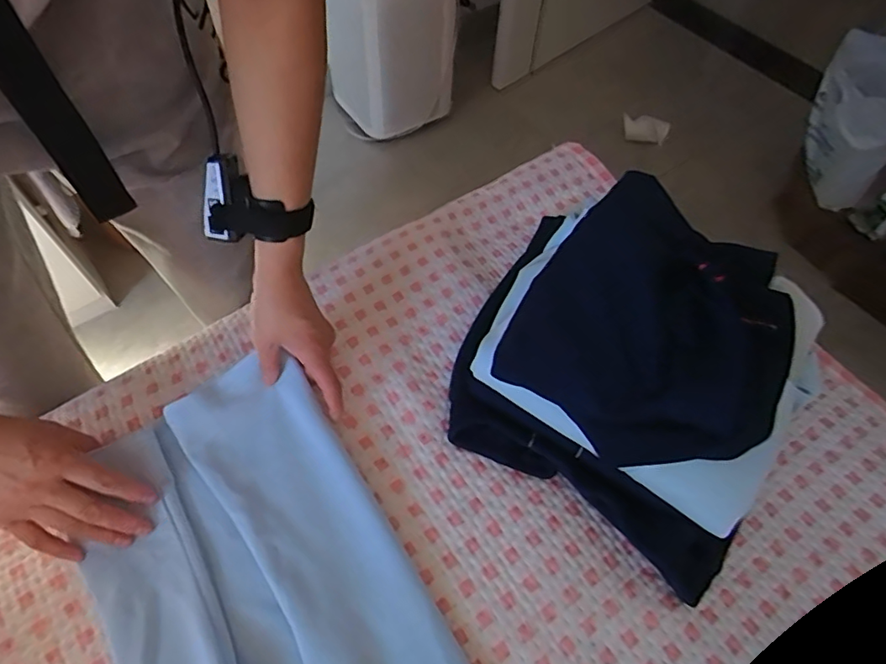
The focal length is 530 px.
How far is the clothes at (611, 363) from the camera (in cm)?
49.8
